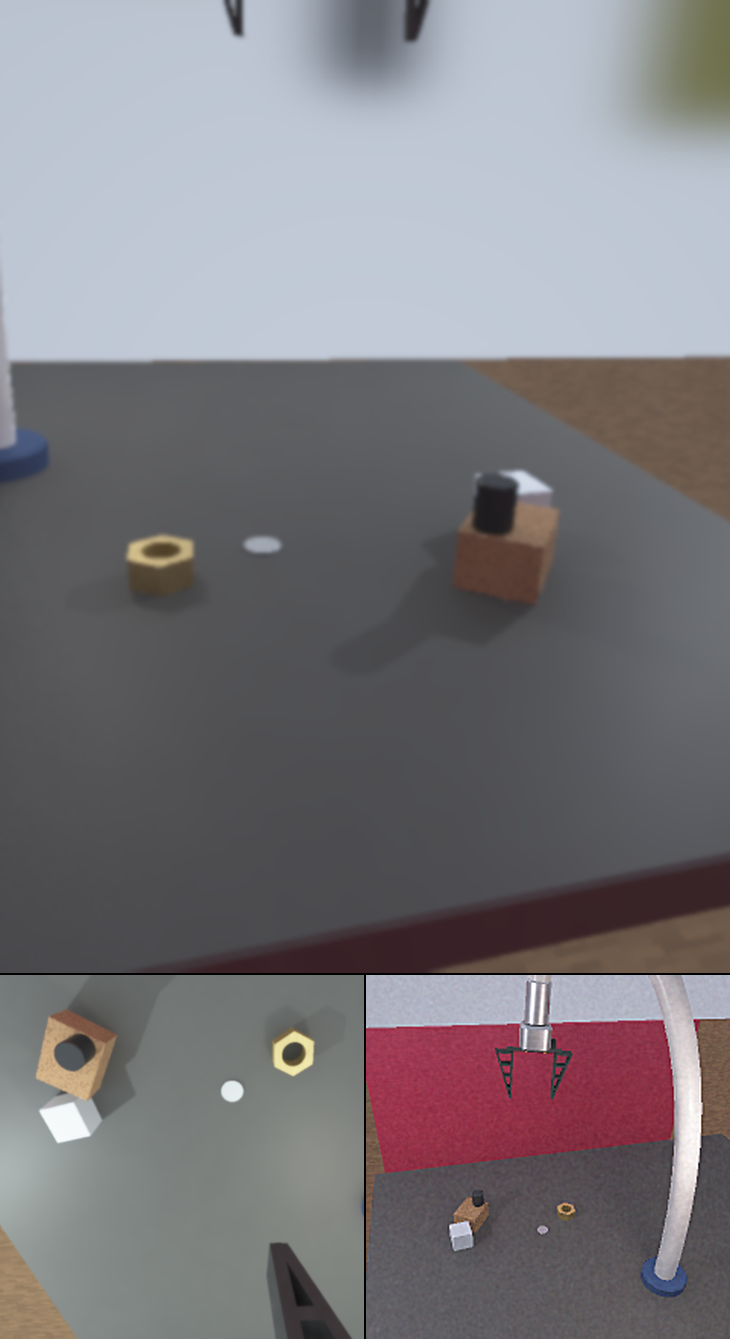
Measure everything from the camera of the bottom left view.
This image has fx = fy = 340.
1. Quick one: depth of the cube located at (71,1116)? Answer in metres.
0.381 m
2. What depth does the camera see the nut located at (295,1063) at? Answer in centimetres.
34.5 cm
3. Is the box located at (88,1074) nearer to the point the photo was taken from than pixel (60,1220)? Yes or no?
yes
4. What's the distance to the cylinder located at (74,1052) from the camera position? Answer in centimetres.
31.0 cm
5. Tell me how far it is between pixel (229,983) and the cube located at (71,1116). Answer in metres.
0.213 m
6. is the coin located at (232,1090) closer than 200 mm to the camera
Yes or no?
no
